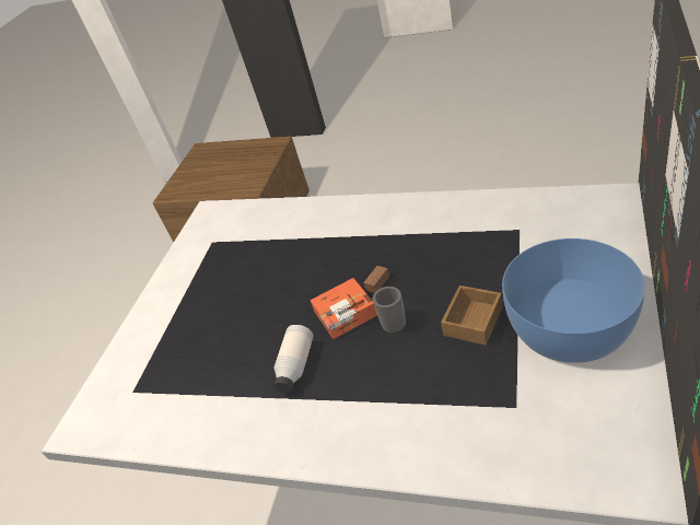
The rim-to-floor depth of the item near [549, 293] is 8cm.
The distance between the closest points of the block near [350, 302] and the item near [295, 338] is 3cm.
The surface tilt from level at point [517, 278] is 82 deg.
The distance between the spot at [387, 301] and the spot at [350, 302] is 7cm.
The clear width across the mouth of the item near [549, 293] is 21cm.
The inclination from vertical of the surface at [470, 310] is 90 deg.
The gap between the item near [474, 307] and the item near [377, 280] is 16cm.
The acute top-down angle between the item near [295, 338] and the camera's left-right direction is 79 deg.
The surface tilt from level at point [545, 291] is 0 deg.
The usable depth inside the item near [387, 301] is 7cm.
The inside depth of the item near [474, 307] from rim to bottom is 3cm.
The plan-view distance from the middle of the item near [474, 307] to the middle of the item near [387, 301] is 14cm.
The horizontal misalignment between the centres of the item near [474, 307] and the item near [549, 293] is 16cm.
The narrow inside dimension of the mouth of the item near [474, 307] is 7cm.
